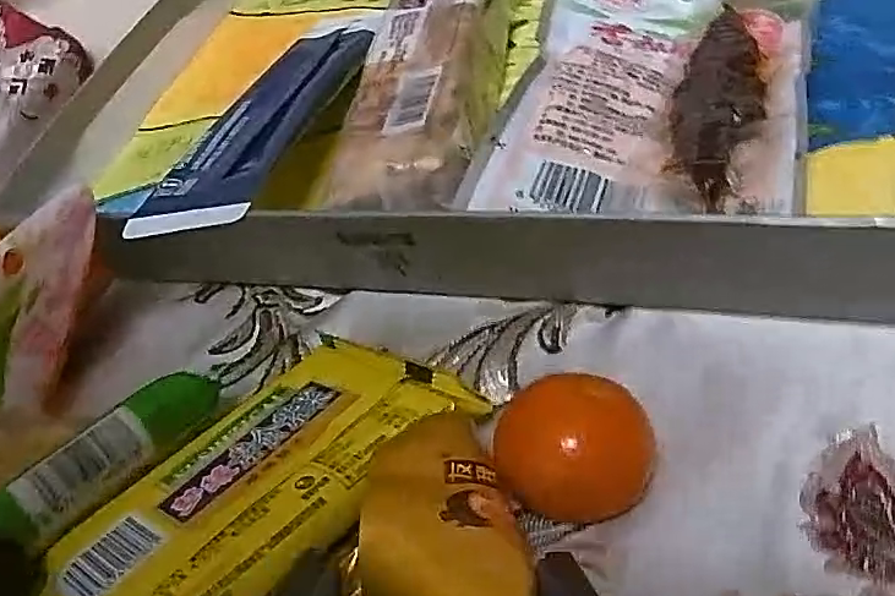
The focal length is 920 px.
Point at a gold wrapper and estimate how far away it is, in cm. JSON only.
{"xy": [441, 555], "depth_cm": 15.5}
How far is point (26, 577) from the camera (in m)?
0.177
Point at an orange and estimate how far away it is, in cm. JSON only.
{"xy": [576, 447], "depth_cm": 17.7}
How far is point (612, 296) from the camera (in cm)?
22.1
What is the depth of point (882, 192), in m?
0.214
